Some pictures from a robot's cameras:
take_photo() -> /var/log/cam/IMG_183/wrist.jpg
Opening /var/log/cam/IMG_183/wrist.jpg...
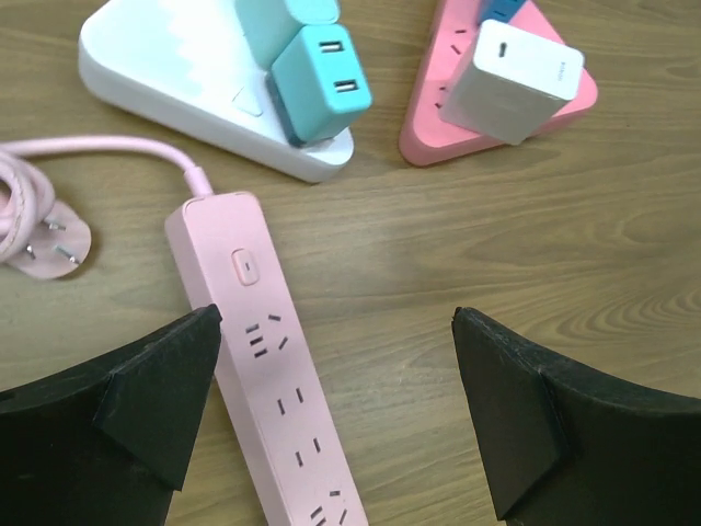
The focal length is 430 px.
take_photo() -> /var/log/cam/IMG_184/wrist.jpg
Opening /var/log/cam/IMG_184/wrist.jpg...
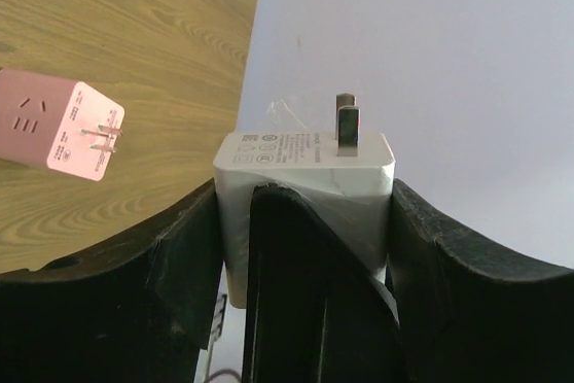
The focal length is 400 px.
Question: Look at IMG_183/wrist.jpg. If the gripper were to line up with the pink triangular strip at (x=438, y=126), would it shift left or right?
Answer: right

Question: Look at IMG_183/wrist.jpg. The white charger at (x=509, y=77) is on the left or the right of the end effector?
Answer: right

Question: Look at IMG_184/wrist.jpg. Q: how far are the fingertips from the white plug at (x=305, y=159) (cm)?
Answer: 3.1 cm

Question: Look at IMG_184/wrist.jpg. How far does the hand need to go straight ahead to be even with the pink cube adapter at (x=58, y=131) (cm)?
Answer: 8.2 cm

